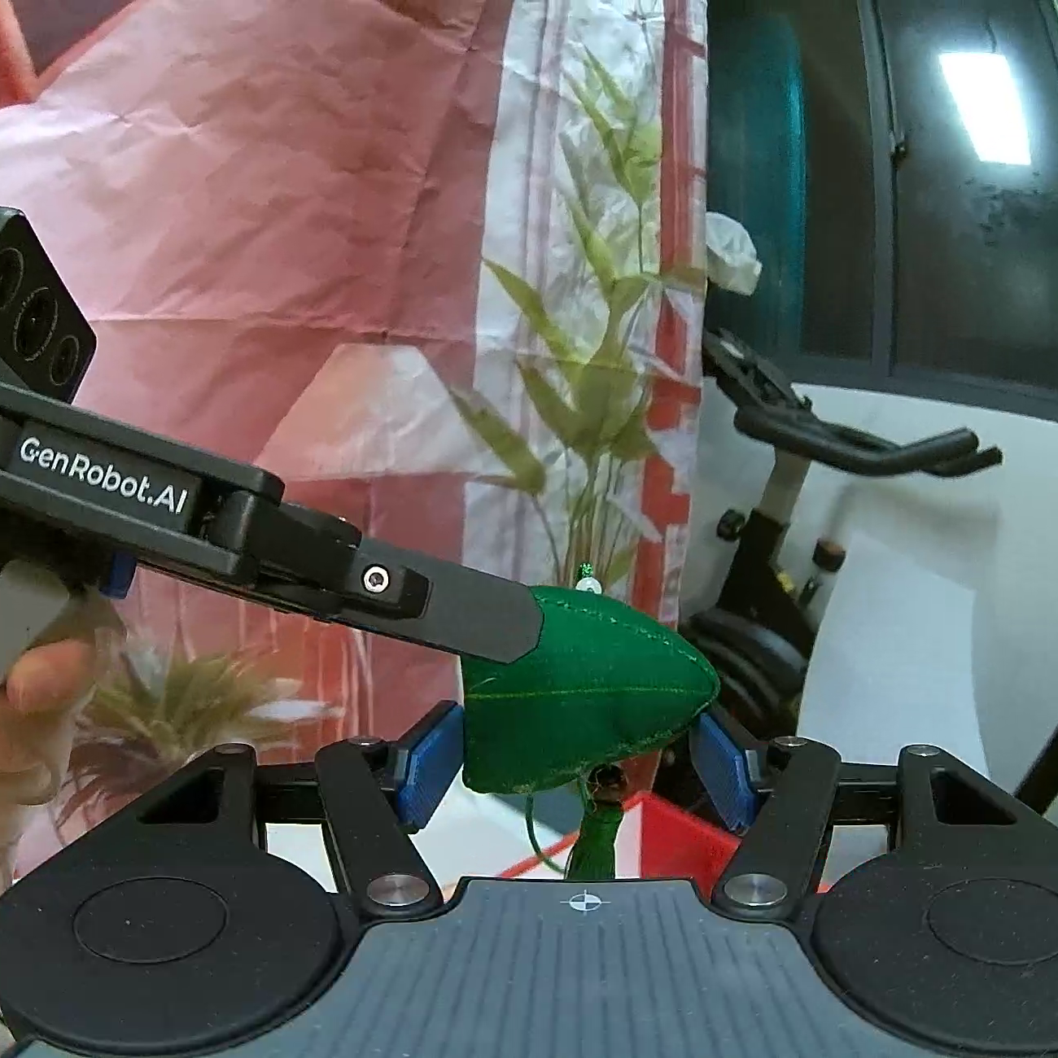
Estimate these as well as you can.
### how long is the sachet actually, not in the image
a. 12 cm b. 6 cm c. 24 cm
b. 6 cm

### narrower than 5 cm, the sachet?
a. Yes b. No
a. Yes

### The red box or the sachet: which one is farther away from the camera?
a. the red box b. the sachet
a. the red box

